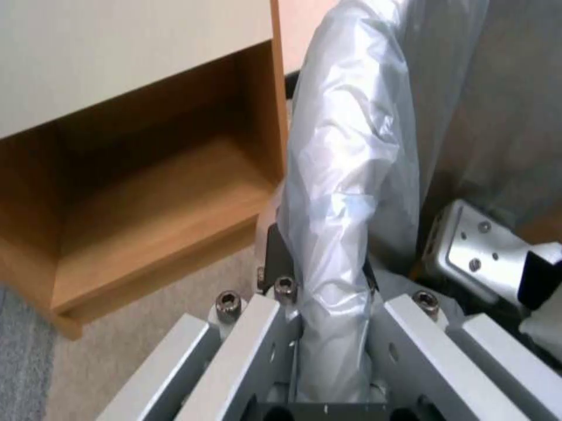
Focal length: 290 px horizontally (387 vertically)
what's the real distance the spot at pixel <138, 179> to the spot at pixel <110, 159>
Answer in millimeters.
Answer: 93 mm
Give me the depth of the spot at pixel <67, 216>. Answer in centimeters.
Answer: 52.0 cm
